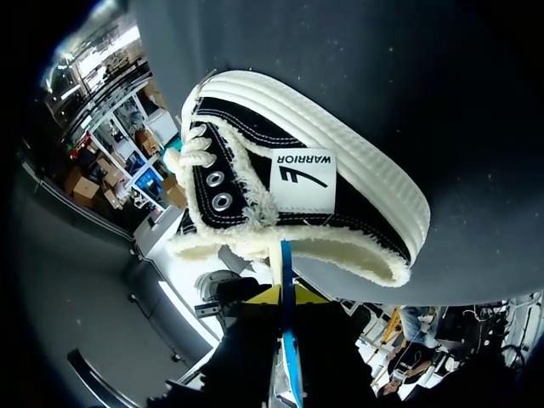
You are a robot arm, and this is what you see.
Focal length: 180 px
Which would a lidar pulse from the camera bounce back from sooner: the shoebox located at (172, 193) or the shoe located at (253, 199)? the shoe
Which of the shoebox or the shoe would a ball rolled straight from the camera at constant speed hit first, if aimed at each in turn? the shoe
